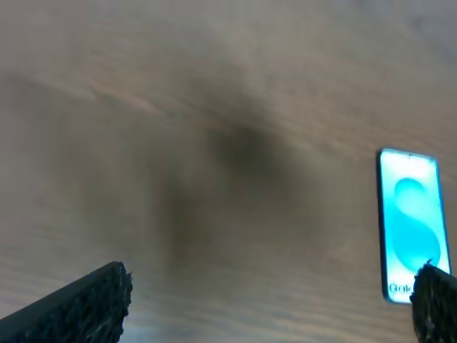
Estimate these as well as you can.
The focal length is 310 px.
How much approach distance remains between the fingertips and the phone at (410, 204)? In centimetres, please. 21.2 centimetres
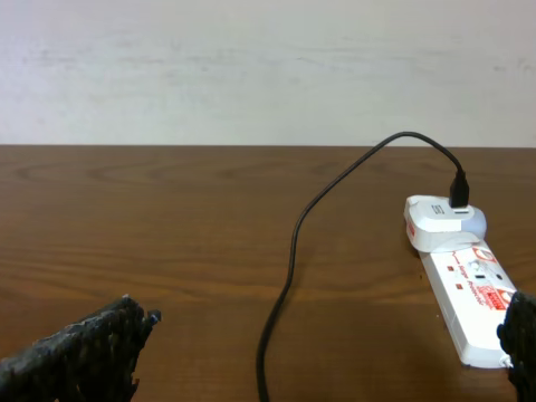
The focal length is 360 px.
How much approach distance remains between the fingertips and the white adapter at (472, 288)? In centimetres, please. 17.0 centimetres
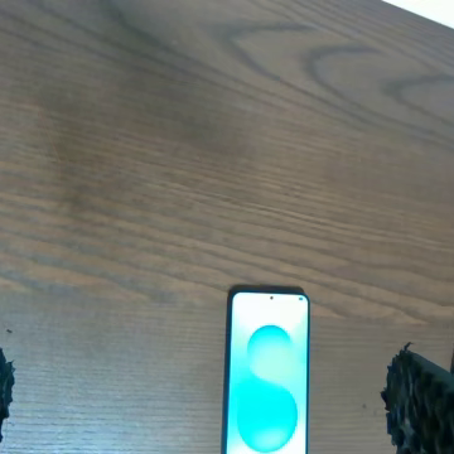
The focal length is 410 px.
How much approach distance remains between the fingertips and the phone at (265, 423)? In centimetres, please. 16.0 centimetres
